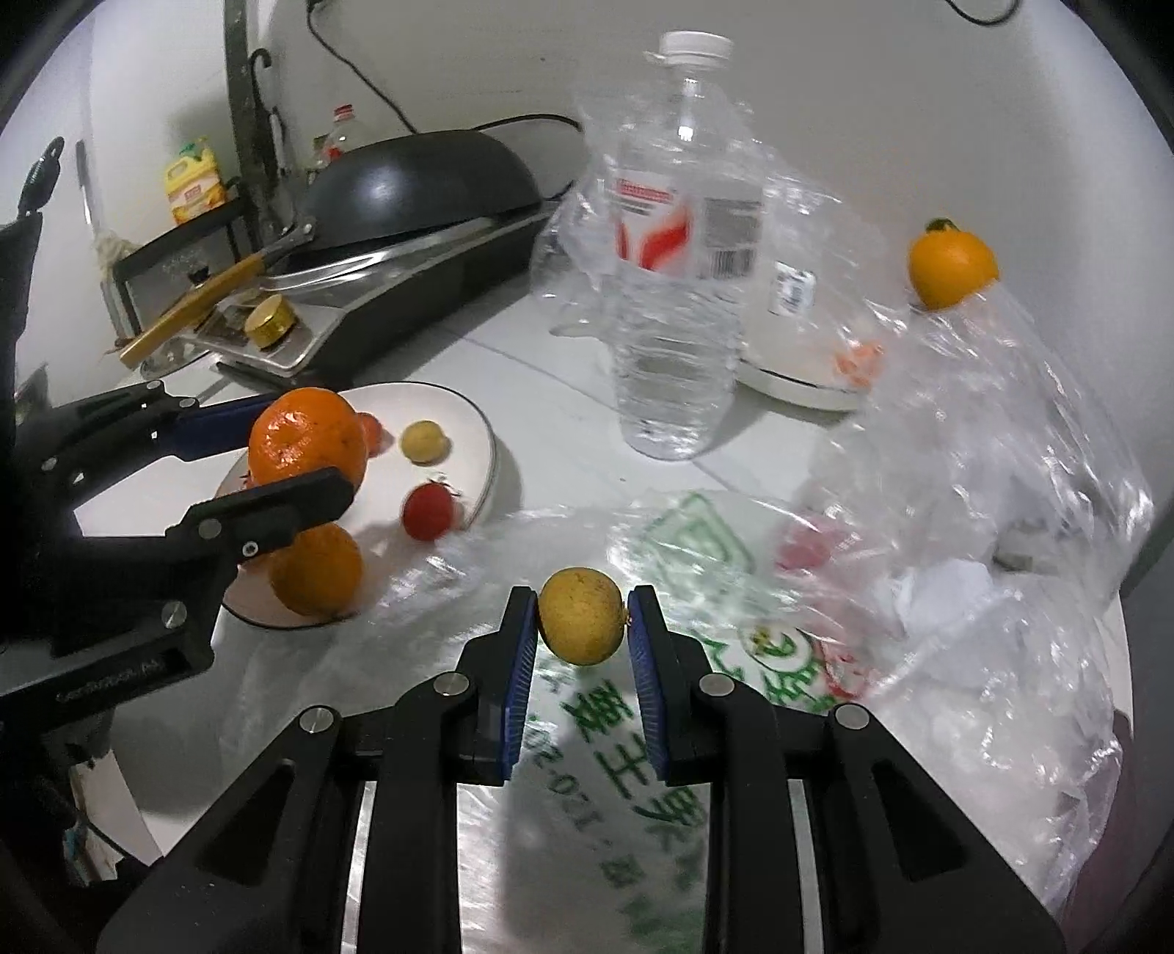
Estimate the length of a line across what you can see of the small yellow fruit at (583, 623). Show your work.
Actual span: about 2.6 cm
Edges: (583, 567), (583, 666)
Apparent span = 666 - 567 = 99 px
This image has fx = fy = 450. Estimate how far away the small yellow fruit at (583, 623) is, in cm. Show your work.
Distance = focal length * actual span / apparent span = 450 * 2.6 / 99 = 11.8 cm
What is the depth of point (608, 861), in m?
0.113
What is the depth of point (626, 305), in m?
0.212
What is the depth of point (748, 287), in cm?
19.2
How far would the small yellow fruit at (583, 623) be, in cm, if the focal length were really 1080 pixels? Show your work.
Distance = focal length * actual span / apparent span = 1080 * 2.6 / 99 = 28.4 cm
